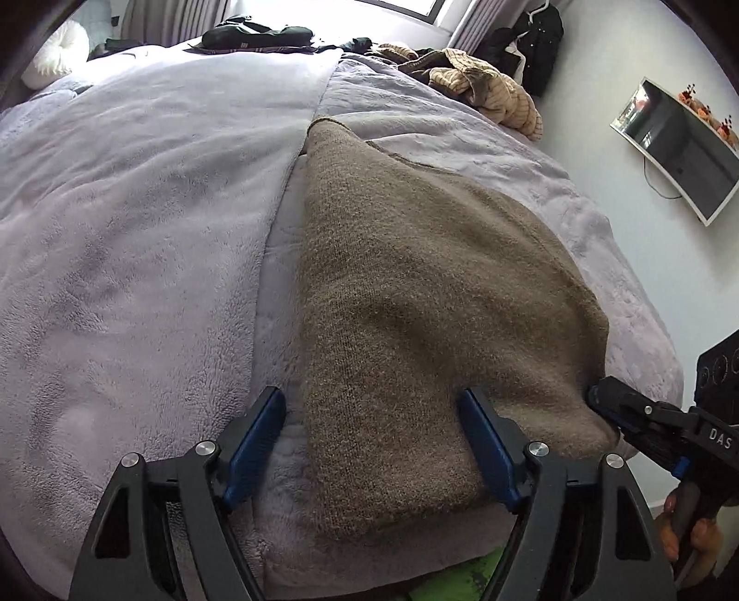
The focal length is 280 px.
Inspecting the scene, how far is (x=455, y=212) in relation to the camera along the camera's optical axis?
0.550 ft

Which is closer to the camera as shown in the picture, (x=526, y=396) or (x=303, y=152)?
(x=526, y=396)

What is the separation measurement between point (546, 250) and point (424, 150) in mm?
249

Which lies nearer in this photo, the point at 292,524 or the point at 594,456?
the point at 292,524

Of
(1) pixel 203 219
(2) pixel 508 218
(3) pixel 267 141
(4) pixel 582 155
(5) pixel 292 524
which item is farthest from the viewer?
(4) pixel 582 155

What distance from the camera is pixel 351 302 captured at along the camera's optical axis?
10.2 cm

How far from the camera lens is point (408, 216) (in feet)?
0.47

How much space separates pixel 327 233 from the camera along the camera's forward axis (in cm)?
12.1

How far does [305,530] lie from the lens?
0.08 meters

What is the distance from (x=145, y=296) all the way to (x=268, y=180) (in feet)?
0.44

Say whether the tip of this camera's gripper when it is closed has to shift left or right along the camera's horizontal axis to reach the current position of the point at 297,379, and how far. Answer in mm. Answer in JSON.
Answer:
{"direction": "left", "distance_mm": 33}

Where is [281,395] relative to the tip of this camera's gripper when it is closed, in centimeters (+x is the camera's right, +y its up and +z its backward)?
(-3.7, 0.3, 2.1)

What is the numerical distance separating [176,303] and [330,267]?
8.2cm

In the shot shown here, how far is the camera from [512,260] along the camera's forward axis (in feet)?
0.54

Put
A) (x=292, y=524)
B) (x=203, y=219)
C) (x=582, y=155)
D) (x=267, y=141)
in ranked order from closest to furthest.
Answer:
(x=292, y=524) → (x=203, y=219) → (x=267, y=141) → (x=582, y=155)

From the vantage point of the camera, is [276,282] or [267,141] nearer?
[276,282]

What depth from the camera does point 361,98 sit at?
387 mm

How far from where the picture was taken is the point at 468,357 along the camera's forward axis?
0.378 feet

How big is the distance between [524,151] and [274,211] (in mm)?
593

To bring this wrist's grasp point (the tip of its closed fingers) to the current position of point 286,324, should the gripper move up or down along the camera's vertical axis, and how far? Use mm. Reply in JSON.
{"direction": "up", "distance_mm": 31}

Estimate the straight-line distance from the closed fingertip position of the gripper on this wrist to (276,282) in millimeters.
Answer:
77

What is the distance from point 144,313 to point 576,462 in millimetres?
187

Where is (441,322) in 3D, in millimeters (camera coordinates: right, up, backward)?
(28, -3, -114)

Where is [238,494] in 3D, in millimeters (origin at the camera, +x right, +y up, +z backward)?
(-38, -51, -63)

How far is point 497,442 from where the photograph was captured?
0.252 feet

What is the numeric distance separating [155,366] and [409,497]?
4.42 inches

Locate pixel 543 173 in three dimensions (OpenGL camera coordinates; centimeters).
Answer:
(37.7, 31.3, -48.9)
